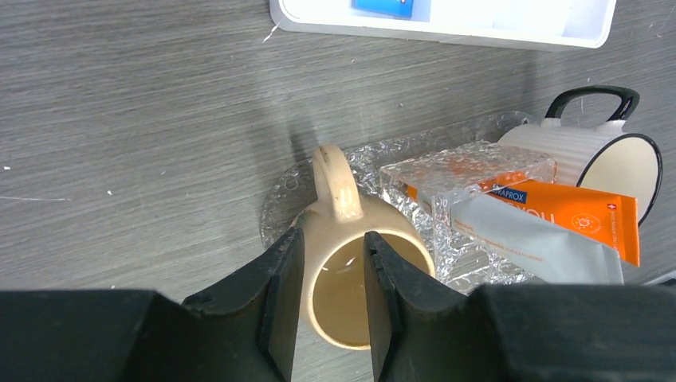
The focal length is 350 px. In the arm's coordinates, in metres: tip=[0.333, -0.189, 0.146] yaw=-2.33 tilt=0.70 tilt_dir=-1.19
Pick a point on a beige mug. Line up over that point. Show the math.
Beige mug: at (346, 214)
Where the gripper would land: (279, 177)
Offset right in the picture ≈ 0.025 m
Offset up in the picture ≈ -0.009 m
Picture right, in the arm's axes = (cos(yaw), sin(yaw)) = (cos(-2.33), sin(-2.33)) = (-0.688, -0.725)
Picture up, in the arm's axes = (-sin(yaw), cos(yaw)) = (0.725, -0.688)
Move = offset right × picture right + offset up × picture up = 0.025 × (-0.688, -0.725) + (-0.009) × (0.725, -0.688) = (-0.024, -0.012) m
New position = tip + move = (0.333, -0.189) + (-0.024, -0.012) = (0.309, -0.201) m
Distance to move = √((-0.024)² + (-0.012)²) = 0.027 m
Lined up before the move (within 0.02 m)? 0.027 ≥ 0.02, so no
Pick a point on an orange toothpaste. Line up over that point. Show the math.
Orange toothpaste: at (595, 212)
Where the gripper would land: (279, 177)
Offset right in the picture ≈ 0.149 m
Offset up in the picture ≈ -0.003 m
Picture right, in the arm's axes = (cos(yaw), sin(yaw)) = (cos(-2.33), sin(-2.33)) = (-0.688, -0.725)
Picture up, in the arm's axes = (-sin(yaw), cos(yaw)) = (0.725, -0.688)
Move = offset right × picture right + offset up × picture up = 0.149 × (-0.688, -0.725) + (-0.003) × (0.725, -0.688) = (-0.105, -0.106) m
New position = tip + move = (0.333, -0.189) + (-0.105, -0.106) = (0.228, -0.295) m
Distance to move = √((-0.105)² + (-0.106)²) = 0.149 m
Lined up before the move (within 0.02 m)? 0.149 ≥ 0.02, so no
